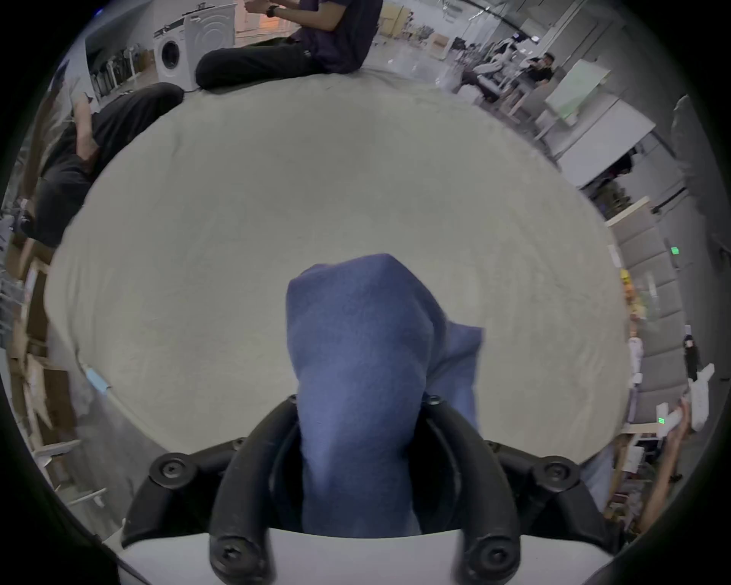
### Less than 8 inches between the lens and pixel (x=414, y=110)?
No

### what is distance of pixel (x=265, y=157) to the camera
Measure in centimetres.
24.2 centimetres

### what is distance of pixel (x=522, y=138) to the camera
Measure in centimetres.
57.0 centimetres

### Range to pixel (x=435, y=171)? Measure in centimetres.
30.8 centimetres

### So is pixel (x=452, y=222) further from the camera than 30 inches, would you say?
No

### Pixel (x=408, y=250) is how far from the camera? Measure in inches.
9.6 inches

